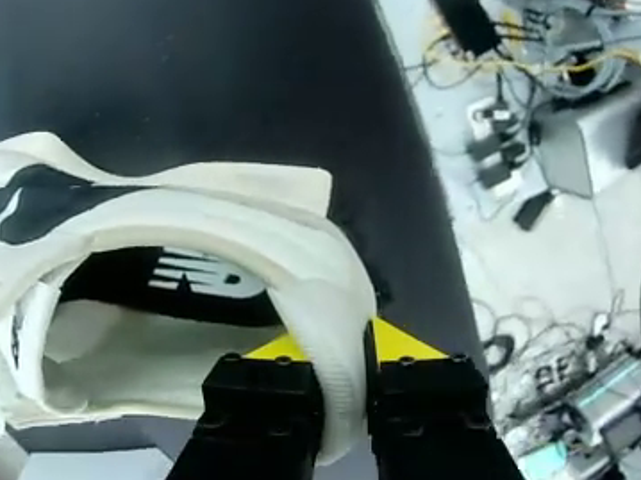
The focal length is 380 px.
* **point (529, 307) compared to point (302, 316), nearer:** point (302, 316)
* **point (463, 277) camera distance (centimeters):** 31.9
* **point (288, 443)-point (293, 86) closer to camera:** point (288, 443)
